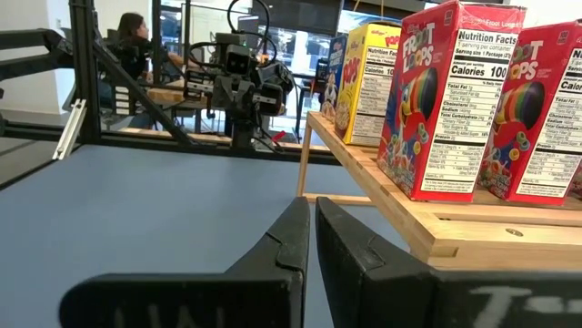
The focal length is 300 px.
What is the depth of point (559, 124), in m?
0.190
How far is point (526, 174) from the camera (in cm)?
20.2
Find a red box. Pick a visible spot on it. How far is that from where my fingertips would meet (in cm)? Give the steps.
Where the fingertips would meet: at (315, 215), depth ≈ 10.9 cm
Red box: at (532, 158), depth ≈ 19.8 cm
Ahead = object depth - fingertip depth = 19.8 - 10.9 = 8.9 cm
Right of the fingertips ≈ 15.5 cm
Down from the fingertips ≈ -2.3 cm
Straight-line distance = √(ahead² + right² + down²) = √(8.9² + 15.5² + (-2.3)²) = 18.0 cm
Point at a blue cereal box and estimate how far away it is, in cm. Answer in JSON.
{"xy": [338, 41], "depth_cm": 40.7}
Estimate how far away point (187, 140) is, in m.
0.753
